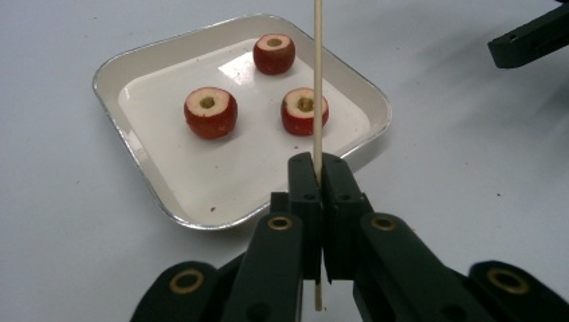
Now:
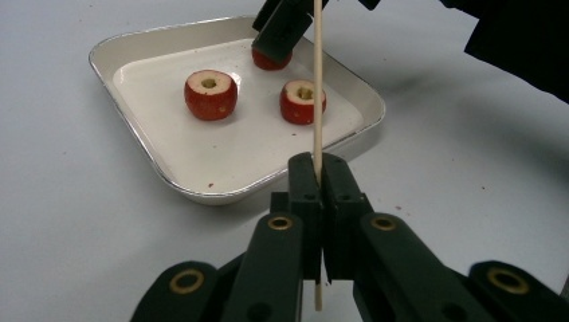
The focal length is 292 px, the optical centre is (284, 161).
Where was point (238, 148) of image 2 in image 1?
[239, 166]
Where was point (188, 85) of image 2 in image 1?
[187, 106]
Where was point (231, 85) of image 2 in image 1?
[229, 103]
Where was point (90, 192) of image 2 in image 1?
[101, 222]
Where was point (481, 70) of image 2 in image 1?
hidden
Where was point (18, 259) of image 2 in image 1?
[41, 292]
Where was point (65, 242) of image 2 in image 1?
[81, 273]
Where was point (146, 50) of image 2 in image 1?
[148, 65]
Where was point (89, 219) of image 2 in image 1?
[101, 249]
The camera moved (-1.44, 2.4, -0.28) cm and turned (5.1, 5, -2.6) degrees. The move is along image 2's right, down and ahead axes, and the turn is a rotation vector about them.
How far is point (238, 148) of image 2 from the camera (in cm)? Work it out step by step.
In image 1: (239, 166)
Lens distortion: small
Without the rotation = (239, 166) rotated by (-5.1, -5, 2.6) degrees = (211, 190)
Parallax in y = 190 − 148 = 42 px
Pixels from centre = 190 − 161 = 29 px
Depth = (focal length × move down − pixels from centre × move ahead) ÷ parallax = (292 × 2.4 − 29 × (-0.28)) ÷ 42 = (700.8 − (-8.12)) ÷ 42 = 708.92 ÷ 42 = 16.9 cm
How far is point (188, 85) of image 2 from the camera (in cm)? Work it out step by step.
In image 1: (187, 106)
Lens distortion: small
Without the rotation = (187, 106) rotated by (-5.1, -5, 2.6) degrees = (161, 126)
Parallax in y = 126 − 85 = 41 px
Pixels from centre = 126 − 161 = -35 px
Depth = (focal length × move down − pixels from centre × move ahead) ÷ parallax = (292 × 2.4 − (-35) × (-0.28)) ÷ 41 = (700.8 − 9.8) ÷ 41 = 691 ÷ 41 = 16.9 cm
